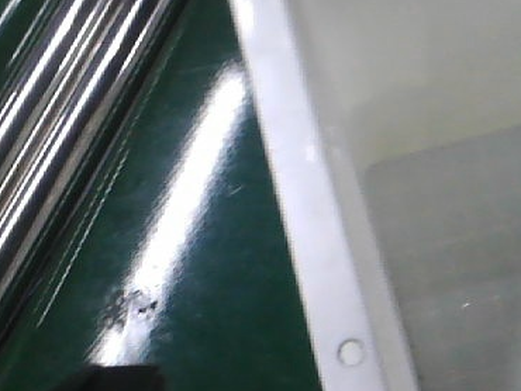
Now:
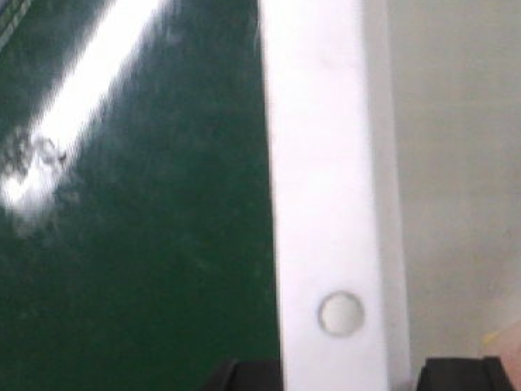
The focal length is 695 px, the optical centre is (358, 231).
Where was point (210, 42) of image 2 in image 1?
[264, 187]
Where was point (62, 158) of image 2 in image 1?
[153, 304]
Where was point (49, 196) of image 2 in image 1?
[146, 339]
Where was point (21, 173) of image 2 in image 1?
[120, 324]
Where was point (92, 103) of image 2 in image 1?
[173, 254]
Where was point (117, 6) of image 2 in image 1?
[184, 172]
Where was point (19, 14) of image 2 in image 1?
[104, 193]
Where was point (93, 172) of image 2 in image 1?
[181, 312]
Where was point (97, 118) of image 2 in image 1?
[179, 266]
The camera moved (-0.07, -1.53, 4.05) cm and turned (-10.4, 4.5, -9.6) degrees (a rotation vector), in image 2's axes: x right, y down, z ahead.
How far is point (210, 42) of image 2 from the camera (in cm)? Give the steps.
Match in image 1: (264, 187)
Lens distortion: small
Without the rotation = (264, 187) rotated by (10.4, -4.5, 9.6) degrees = (224, 36)
Shift in x = 224 - 210 = 14 px
Pixels from centre = 224 - 358 = -134 px
Depth = (focal length * move right - pixels from centre * move ahead) / shift = (695 * (-0.07) - (-134) * 4.05) / 14 = (-48.65 - (-542.7)) / 14 = 494.05 / 14 = 35.3 cm
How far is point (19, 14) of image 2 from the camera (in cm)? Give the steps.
Match in image 1: (104, 193)
Lens distortion: small
Without the rotation = (104, 193) rotated by (10.4, -4.5, 9.6) degrees = (52, 11)
Shift in x = 52 - 19 = 33 px
Pixels from centre = 52 - 358 = -306 px
Depth = (focal length * move right - pixels from centre * move ahead) / shift = (695 * (-0.07) - (-306) * 4.05) / 33 = (-48.65 - (-1239.3)) / 33 = 1190.65 / 33 = 36.1 cm
